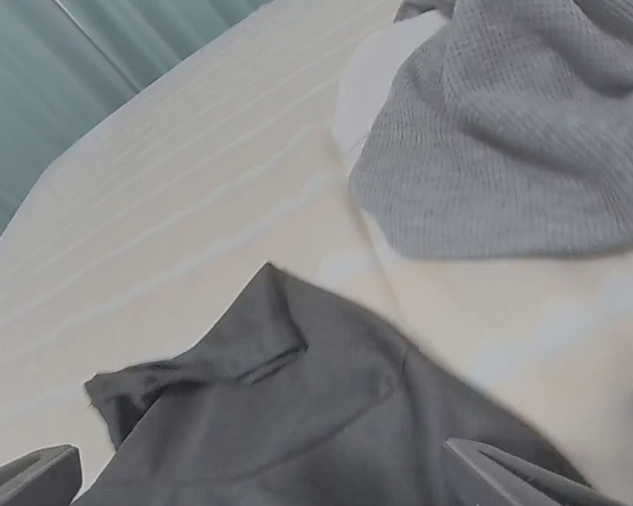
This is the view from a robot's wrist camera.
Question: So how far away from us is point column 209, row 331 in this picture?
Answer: That's 21.2 cm.

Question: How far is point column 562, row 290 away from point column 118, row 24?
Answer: roughly 146.8 cm

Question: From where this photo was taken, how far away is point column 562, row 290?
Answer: About 14.5 cm from the camera.

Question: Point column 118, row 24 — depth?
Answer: Roughly 112.1 cm from the viewpoint.

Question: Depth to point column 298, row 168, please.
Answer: The depth is 29.4 cm.

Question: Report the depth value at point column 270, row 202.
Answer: Estimated at 28.4 cm.

